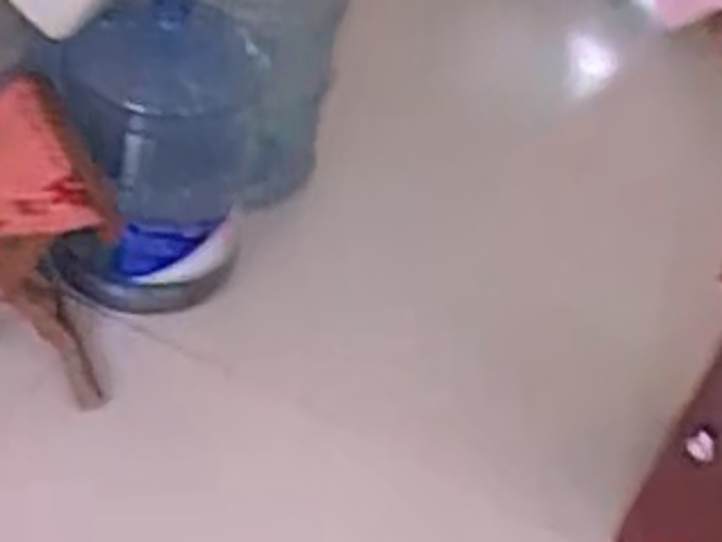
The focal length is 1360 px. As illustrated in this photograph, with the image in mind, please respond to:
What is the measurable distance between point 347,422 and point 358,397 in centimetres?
4.0

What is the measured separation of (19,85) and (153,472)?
0.498 meters

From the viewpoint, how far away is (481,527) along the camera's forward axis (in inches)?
66.11

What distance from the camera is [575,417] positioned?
174.8 cm

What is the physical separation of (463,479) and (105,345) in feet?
1.581

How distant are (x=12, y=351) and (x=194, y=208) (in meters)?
0.296

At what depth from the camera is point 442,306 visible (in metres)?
1.931

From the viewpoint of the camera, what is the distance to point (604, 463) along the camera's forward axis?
1.684 m

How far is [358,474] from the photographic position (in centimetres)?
174.6

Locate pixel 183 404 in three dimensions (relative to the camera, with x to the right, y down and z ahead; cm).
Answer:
(-22.9, 17.1, 173.2)

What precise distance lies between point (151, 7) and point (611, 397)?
73.5cm

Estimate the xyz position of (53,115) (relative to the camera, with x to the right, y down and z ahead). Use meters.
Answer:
(-0.368, -0.187, 1.598)

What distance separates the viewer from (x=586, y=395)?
176.7cm

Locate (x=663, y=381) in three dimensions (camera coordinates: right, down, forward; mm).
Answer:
(340, 127, 1614)

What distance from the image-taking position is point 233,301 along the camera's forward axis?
6.262 feet

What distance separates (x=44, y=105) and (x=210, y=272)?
0.292 metres

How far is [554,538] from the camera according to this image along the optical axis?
165.2 centimetres

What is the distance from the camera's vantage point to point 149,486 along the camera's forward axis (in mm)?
1638
